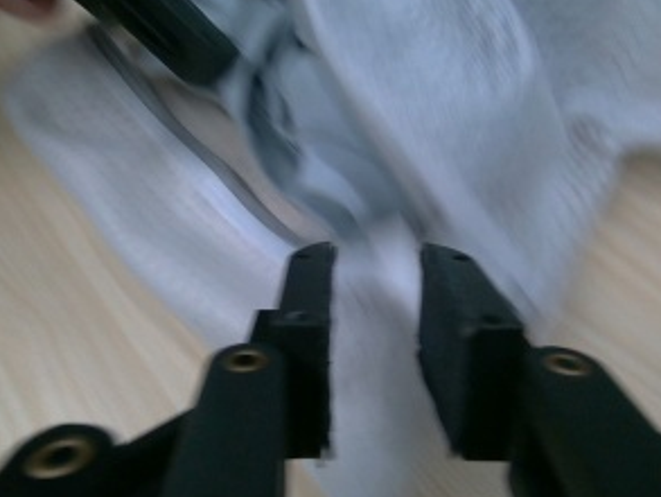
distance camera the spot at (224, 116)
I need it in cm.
21.1 cm

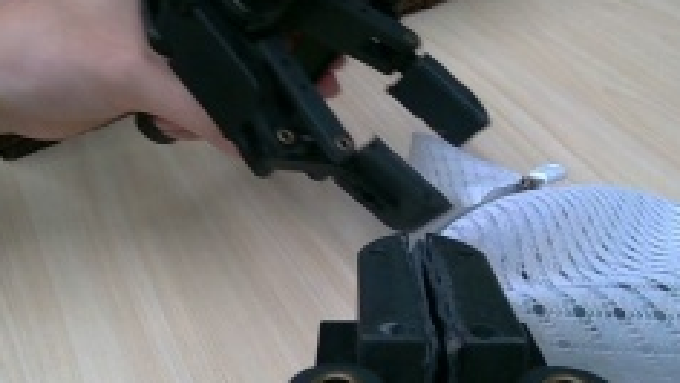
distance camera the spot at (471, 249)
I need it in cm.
10.8 cm

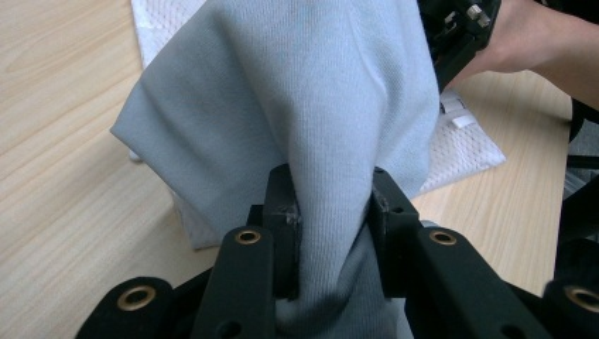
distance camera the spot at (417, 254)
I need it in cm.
6.9 cm

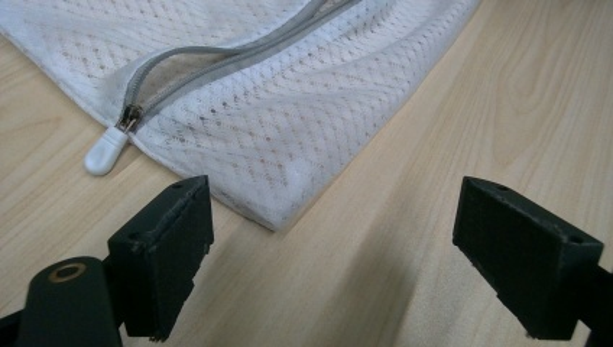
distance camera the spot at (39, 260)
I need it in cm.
10.4 cm

